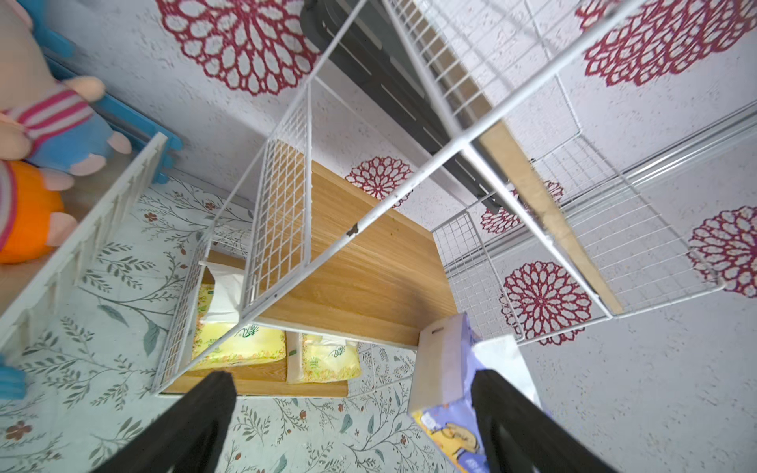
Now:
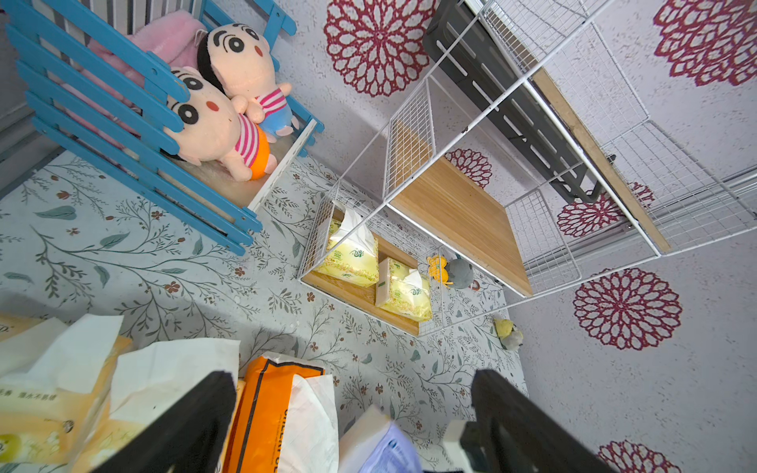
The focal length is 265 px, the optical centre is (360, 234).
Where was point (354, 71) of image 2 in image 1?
[217, 59]
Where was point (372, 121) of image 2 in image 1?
[261, 128]
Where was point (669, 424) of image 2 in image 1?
[587, 413]
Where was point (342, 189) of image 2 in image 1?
[232, 218]
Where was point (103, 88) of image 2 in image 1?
out of view
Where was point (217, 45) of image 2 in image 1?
out of view
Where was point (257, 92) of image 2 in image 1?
[6, 102]
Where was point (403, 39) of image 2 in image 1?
[282, 14]
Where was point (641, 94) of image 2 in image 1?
[559, 94]
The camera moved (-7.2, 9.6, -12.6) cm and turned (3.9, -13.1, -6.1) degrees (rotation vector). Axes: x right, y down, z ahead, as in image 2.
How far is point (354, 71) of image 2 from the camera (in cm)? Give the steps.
Same point in image 1: (217, 59)
Lens distortion: small, but non-square pixels can throw off triangulation
Estimated depth ≈ 54.7 cm
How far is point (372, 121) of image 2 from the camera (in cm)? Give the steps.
Same point in image 1: (261, 128)
Lens distortion: small
Corrected for the turn = (261, 128) rotated by (-3.9, 13.1, 6.1) degrees = (337, 147)
Shift in x = 337 − 372 = -35 px
Pixels from centre = 337 − 360 = -23 px
Depth = (focal length × move right − pixels from centre × move ahead) ÷ shift = (265 × (-7.2) − (-23) × (-12.6)) ÷ (-35) = (-1908 − 289.8) ÷ (-35) = -2197.8 ÷ (-35) = 62.8 cm
